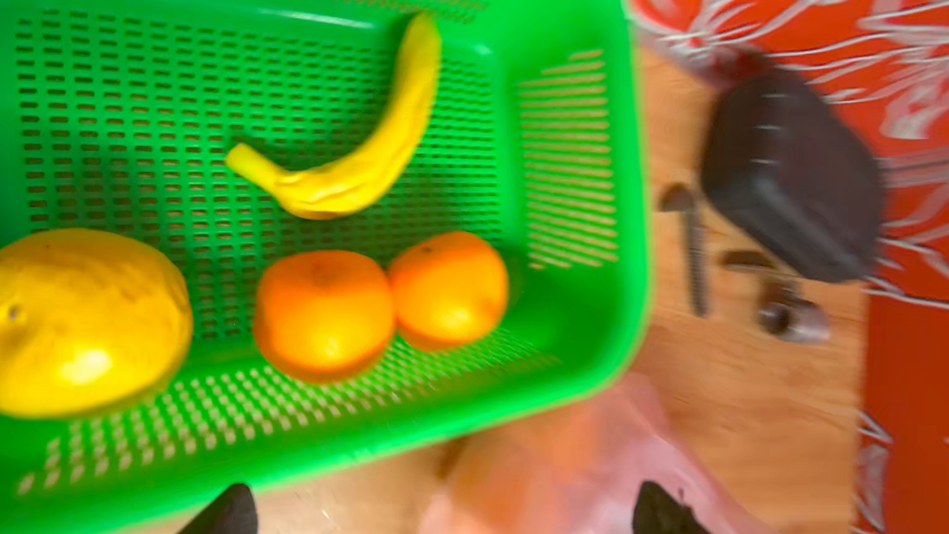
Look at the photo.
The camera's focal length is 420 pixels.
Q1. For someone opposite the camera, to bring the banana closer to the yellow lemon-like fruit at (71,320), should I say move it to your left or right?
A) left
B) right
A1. B

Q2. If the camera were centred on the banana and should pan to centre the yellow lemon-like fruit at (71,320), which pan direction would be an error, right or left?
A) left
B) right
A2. B

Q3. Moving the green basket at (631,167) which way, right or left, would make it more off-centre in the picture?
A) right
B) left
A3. A

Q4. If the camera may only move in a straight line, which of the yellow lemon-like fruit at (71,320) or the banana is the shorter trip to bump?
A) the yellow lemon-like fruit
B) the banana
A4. A

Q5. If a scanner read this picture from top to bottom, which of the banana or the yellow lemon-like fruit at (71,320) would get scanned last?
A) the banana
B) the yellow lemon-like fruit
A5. B

